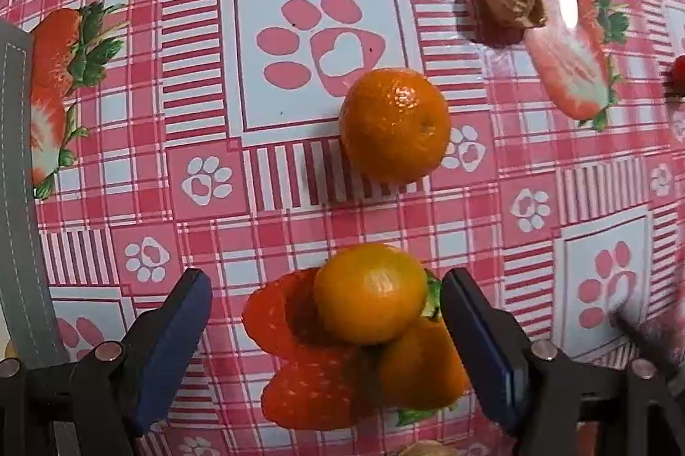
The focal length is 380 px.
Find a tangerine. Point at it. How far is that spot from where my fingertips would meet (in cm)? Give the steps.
Where the fingertips would meet: pixel (326, 275), depth ≈ 13.1 cm
Tangerine: pixel (393, 116), depth ≈ 11.0 cm
Forward = object depth - fingertip depth = 11.0 - 13.1 = -2.1 cm
Right of the fingertips ≈ 2.0 cm
Down from the fingertips ≈ -5.2 cm
Straight-line distance = sqrt(forward^2 + right^2 + down^2) = sqrt((-2.1)^2 + 2.0^2 + (-5.2)^2) = 6.0 cm
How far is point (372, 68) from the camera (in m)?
0.143
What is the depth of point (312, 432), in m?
0.140
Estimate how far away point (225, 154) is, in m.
0.140
